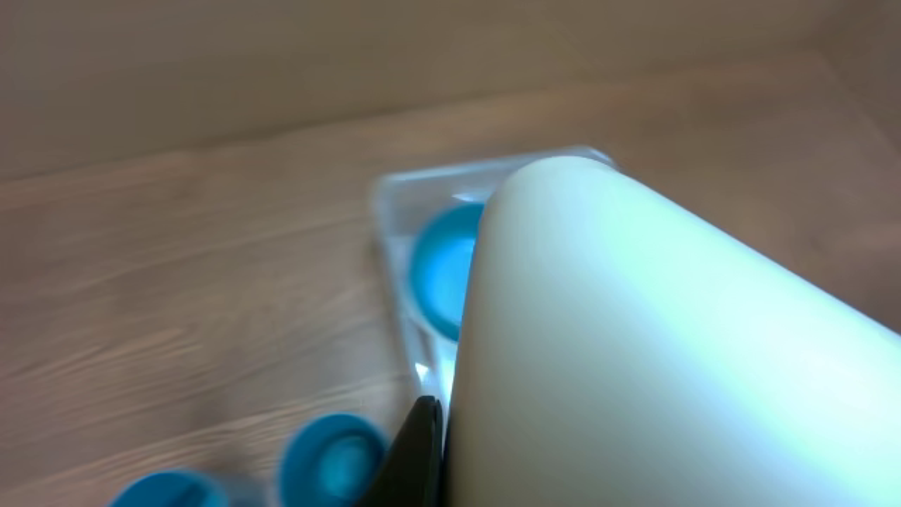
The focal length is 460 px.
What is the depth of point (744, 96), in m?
0.792
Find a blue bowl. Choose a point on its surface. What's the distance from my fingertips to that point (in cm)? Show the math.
Where the fingertips would meet: pixel (447, 417), depth ≈ 9.5 cm
Blue bowl: pixel (445, 240), depth ≈ 54.8 cm
Forward = object depth - fingertip depth = 54.8 - 9.5 = 45.3 cm
Right of the fingertips ≈ -0.7 cm
Down from the fingertips ≈ -5.2 cm
Straight-line distance = √(forward² + right² + down²) = √(45.3² + (-0.7)² + (-5.2)²) = 45.6 cm
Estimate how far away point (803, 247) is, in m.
0.682
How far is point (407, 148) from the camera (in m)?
0.669
